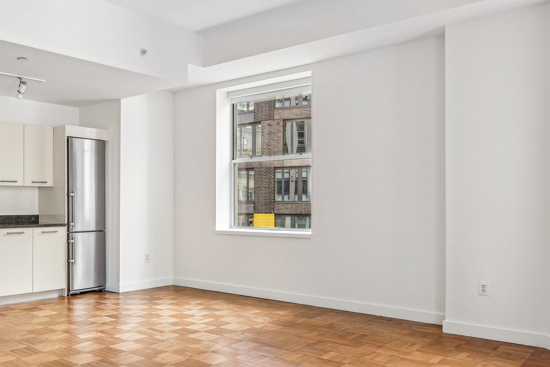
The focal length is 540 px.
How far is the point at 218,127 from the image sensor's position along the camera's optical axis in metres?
6.93

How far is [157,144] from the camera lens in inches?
282

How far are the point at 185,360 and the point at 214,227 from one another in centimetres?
319

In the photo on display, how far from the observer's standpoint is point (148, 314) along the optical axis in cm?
531

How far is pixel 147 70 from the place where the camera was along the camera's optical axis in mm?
5397

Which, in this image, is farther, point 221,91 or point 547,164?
point 221,91

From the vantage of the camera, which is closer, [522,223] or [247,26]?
[522,223]

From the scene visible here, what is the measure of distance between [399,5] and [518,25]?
91 cm

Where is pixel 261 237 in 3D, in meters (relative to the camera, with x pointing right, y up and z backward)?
(-0.20, -0.64, -6.50)

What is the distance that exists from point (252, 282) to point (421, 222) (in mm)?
2132

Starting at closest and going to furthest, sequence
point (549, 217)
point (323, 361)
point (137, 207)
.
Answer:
point (323, 361) < point (549, 217) < point (137, 207)

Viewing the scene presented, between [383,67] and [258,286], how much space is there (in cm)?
279

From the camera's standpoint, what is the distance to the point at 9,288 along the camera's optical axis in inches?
216

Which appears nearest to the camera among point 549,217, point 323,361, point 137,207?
point 323,361

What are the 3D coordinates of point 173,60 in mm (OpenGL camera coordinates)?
(-1104, 1305, -5702)

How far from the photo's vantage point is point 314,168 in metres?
6.12

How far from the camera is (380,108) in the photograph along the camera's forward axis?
5729mm

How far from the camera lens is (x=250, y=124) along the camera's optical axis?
6.90m

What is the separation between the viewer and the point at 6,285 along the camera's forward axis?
5.47 meters

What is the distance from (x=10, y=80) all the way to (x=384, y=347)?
14.6 feet

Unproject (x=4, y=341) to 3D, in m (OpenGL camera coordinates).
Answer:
(-2.21, -1.30, -4.07)

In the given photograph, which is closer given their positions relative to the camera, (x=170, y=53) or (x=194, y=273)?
(x=170, y=53)

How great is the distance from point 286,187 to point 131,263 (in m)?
2.18
